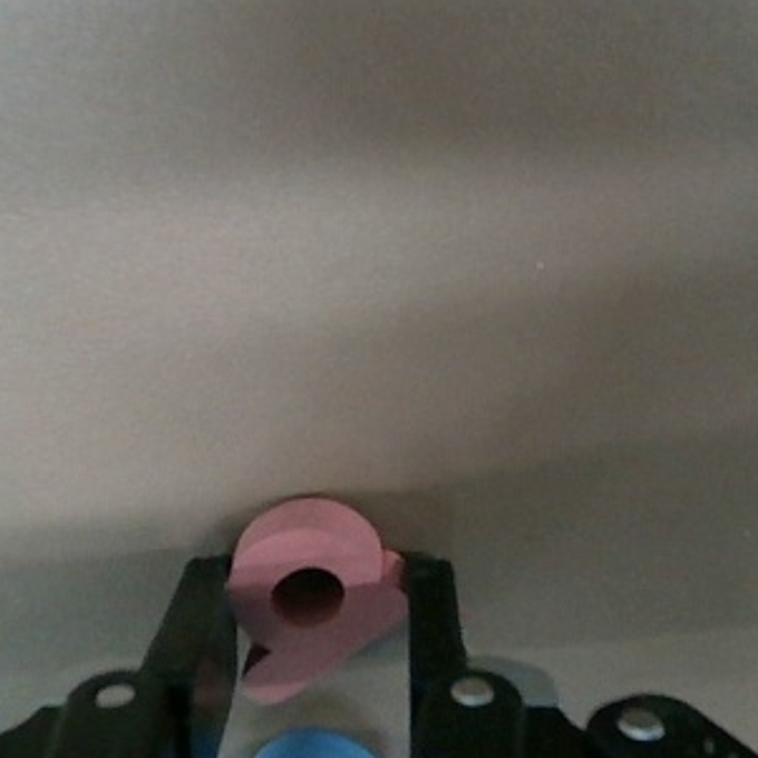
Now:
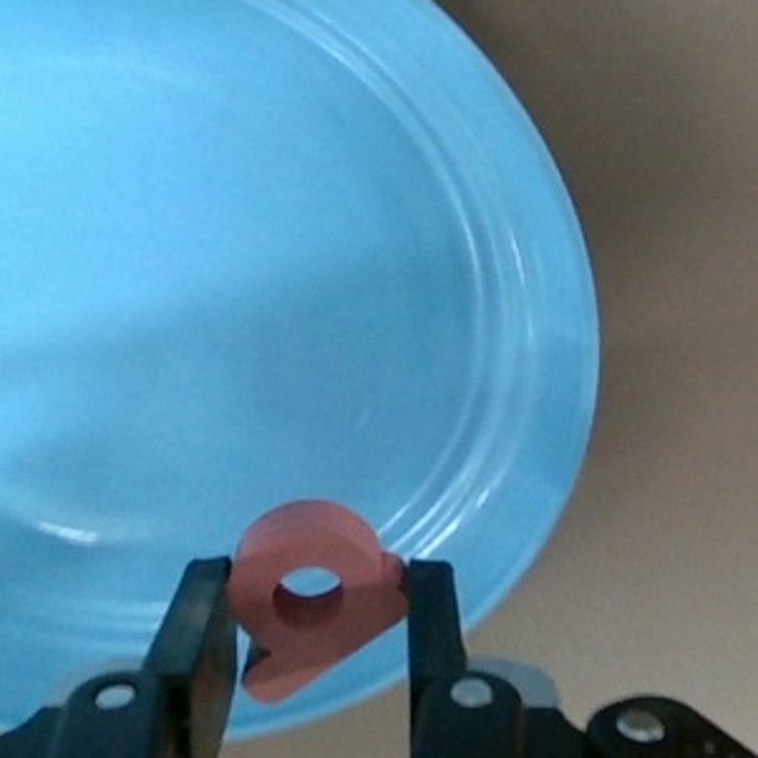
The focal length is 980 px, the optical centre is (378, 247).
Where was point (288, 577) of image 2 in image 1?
moved
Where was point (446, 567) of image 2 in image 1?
on the gripper
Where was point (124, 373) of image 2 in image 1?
out of view
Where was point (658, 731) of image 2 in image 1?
on the gripper
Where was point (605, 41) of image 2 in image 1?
out of view
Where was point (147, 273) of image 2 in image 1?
out of view
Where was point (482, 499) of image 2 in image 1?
out of view
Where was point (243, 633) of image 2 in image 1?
moved
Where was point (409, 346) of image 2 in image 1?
out of view
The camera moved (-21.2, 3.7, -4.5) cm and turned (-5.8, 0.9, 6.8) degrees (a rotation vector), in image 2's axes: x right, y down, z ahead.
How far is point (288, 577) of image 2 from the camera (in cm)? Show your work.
In image 1: it moved, so can't triangulate
Depth: about 16.9 cm
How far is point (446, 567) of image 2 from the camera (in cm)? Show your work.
In image 1: it moves with the camera, so can't triangulate
Depth: about 15.6 cm
